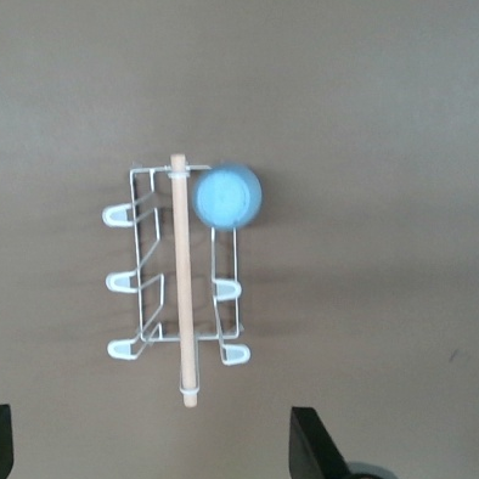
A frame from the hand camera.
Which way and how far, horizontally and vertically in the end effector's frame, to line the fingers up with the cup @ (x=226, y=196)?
Move the gripper 5.4 centimetres to the right and 9.4 centimetres up.

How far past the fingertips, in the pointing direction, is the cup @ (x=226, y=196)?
29.5 centimetres or so.

